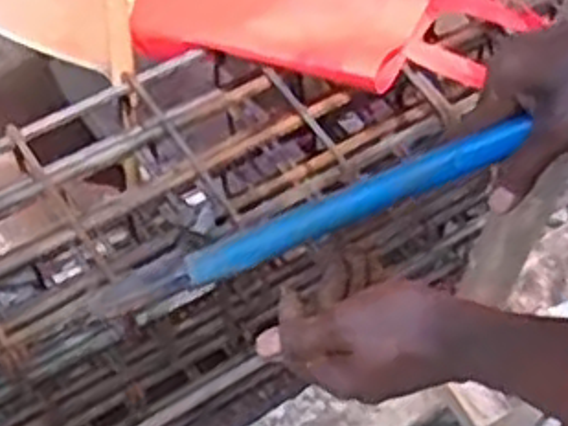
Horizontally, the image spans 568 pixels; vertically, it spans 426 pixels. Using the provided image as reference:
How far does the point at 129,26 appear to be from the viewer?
1.160 m

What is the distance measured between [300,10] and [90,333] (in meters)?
0.401

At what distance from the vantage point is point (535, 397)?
1.641ft

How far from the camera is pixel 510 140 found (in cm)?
65.1

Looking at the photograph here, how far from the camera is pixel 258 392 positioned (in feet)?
4.467

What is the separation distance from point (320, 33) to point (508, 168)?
1.618ft

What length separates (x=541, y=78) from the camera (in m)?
0.632

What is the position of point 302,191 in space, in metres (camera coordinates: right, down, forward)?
(0.019, -0.020, 1.068)

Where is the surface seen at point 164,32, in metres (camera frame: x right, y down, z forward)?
(-0.127, -0.191, 1.163)

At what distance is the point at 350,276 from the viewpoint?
0.685 metres

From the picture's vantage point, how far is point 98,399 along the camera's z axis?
1.151m

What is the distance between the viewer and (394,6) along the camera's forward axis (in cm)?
114.3

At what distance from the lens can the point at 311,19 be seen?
1.132m

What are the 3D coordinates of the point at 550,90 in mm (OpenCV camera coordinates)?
(157, -71, 631)
